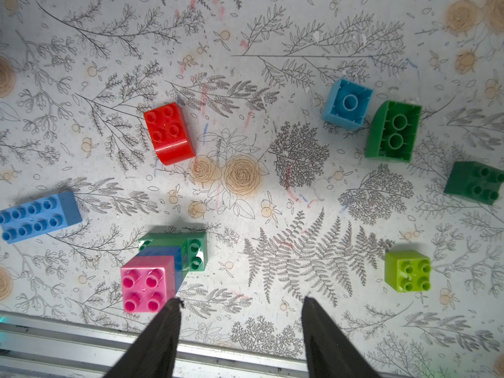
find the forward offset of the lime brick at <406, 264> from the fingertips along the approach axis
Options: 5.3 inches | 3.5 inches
3.5 inches
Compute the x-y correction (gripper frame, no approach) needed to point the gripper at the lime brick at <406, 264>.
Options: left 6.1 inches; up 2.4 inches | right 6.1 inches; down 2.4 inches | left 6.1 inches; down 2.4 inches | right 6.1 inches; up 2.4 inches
right 6.1 inches; down 2.4 inches
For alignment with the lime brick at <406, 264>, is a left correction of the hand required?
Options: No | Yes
No
